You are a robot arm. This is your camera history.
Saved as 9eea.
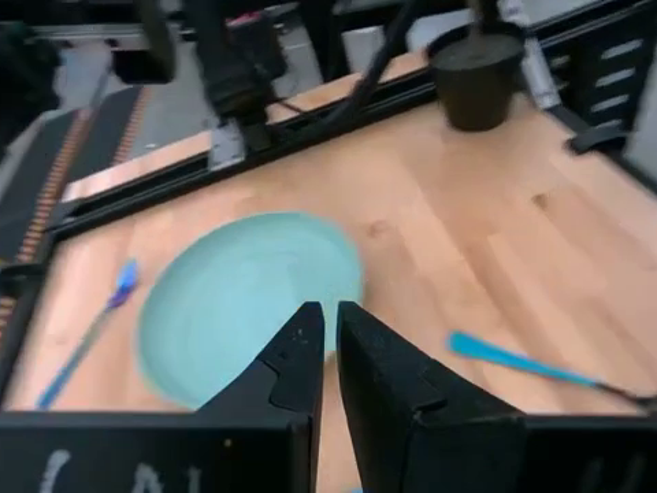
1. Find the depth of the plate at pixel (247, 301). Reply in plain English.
It's about 48.1cm away.
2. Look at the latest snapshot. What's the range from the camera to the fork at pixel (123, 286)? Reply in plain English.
I'd estimate 54.8cm.
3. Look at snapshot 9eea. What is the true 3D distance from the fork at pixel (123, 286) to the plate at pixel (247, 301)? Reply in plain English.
~18.6cm
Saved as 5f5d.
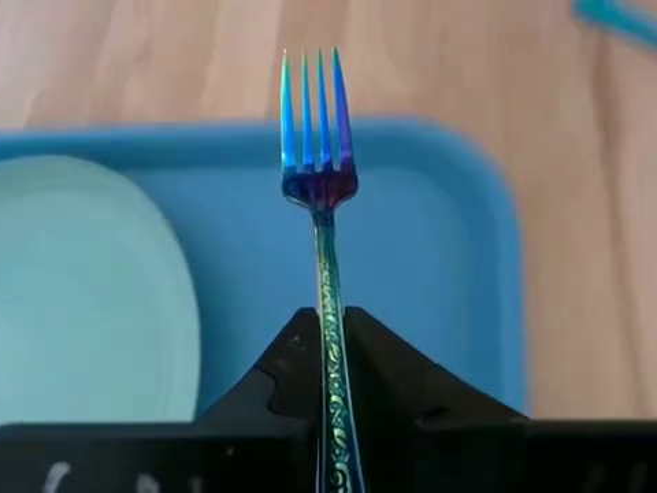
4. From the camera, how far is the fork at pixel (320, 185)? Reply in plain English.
Depth: 11.8cm.
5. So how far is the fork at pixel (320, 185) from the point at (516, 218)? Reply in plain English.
Roughly 13.5cm in a straight line.
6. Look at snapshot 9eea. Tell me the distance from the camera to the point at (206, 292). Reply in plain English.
Depth: 50.2cm.
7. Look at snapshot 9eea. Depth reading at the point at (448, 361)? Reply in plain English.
The point at (448, 361) sits about 38.3cm away.
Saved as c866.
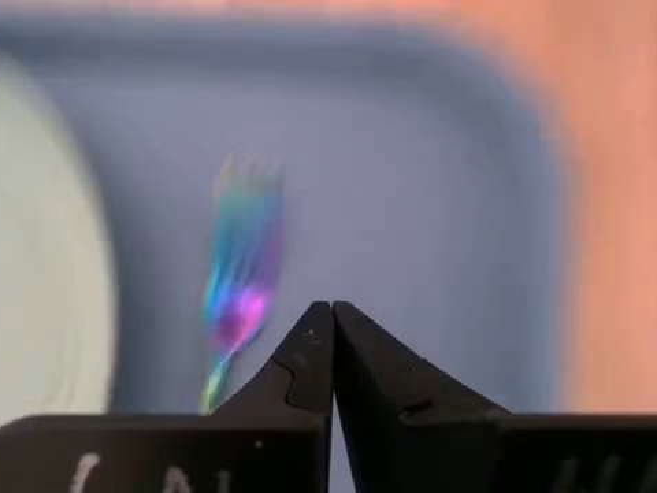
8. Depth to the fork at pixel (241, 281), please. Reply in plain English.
Estimated at 17.0cm.
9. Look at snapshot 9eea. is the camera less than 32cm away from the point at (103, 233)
No.
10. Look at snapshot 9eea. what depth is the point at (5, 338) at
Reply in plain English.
It's 52.4cm away.
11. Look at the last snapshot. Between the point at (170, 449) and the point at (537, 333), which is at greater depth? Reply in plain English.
The point at (537, 333) sits farther back.
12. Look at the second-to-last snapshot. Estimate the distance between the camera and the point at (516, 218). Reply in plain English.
21.8cm from the camera.
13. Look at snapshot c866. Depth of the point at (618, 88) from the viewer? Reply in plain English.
Close to 18.9cm.
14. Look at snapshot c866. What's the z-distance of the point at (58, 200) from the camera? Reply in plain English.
Around 16.3cm.
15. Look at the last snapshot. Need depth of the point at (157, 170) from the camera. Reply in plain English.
18.1cm, roughly.
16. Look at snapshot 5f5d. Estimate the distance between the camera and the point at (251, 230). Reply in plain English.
25.6cm, roughly.
